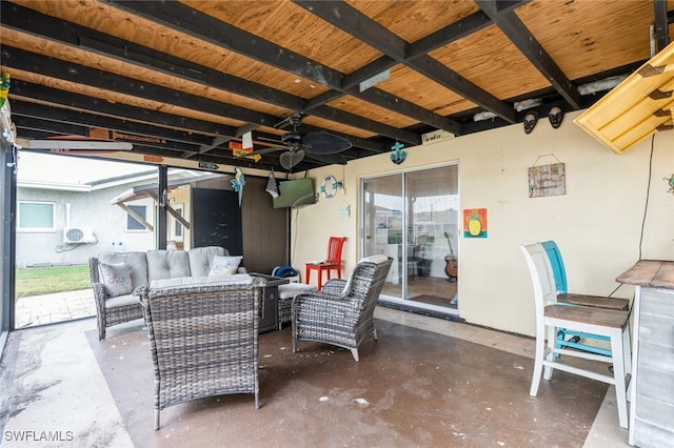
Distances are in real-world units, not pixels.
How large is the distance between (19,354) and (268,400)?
2.73m

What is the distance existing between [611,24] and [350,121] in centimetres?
225

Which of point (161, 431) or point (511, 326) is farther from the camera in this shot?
point (511, 326)

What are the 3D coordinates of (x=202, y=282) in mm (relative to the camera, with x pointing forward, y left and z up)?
(1997, 848, -369)

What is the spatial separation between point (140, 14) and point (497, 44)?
2.23m

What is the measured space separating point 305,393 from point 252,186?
15.1 feet

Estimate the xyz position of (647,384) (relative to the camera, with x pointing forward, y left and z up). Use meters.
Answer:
(1.69, -1.65, -0.86)

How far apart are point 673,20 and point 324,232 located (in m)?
4.84

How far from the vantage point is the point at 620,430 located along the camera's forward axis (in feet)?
6.23

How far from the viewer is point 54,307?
15.5ft

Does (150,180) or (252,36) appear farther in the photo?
(150,180)

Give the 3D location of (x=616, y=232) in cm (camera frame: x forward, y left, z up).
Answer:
(297, -263, -8)

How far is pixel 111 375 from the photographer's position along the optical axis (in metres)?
2.64

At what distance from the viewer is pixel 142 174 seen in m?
5.15

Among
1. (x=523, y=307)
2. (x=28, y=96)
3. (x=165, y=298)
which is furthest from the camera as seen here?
(x=523, y=307)

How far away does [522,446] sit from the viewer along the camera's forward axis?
1.77 meters

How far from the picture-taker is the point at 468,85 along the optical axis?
2.80 metres

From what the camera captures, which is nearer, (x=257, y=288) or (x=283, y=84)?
(x=257, y=288)

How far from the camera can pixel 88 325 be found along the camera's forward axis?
4.04 m

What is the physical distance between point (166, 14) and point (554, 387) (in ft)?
11.8

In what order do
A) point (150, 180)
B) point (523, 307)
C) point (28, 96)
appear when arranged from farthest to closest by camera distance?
point (150, 180)
point (523, 307)
point (28, 96)

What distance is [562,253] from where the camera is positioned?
3.29m

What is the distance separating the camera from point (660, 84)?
201 cm
